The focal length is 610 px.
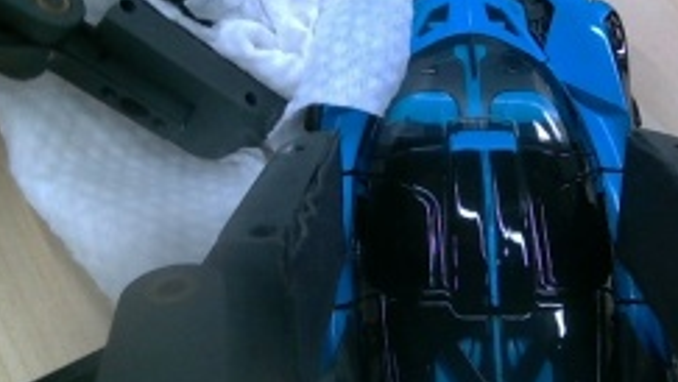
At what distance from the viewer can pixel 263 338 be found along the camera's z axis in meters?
0.063

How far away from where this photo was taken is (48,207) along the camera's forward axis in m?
0.118

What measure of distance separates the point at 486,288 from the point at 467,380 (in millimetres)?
13

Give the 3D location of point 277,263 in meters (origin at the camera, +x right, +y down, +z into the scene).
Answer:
(-0.005, 0.007, 0.059)

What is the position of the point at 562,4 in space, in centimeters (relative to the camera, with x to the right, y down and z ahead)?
(4.9, -4.1, 12.6)

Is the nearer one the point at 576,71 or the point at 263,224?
the point at 263,224

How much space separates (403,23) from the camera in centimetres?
12.1

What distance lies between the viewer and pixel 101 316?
0.439ft

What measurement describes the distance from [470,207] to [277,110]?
4.8cm

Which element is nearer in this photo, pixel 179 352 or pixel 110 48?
pixel 179 352

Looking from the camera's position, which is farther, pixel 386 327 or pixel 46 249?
pixel 46 249

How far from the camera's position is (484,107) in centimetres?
11.2

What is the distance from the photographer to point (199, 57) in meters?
0.116

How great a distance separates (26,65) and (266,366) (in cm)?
7.4

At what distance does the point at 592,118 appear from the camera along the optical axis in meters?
0.108

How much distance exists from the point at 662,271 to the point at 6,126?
0.371 ft

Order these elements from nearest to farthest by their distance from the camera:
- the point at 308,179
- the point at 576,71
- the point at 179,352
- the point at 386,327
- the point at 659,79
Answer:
the point at 179,352 → the point at 308,179 → the point at 386,327 → the point at 576,71 → the point at 659,79

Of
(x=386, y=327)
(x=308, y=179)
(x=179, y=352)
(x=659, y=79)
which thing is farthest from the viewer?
(x=659, y=79)

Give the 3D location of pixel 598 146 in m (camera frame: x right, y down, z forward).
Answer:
(0.047, -0.008, 0.105)

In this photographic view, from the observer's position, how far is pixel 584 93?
112 millimetres

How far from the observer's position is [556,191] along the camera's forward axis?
88mm

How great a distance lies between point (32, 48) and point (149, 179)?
3.1cm

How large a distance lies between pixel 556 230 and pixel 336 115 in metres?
0.048
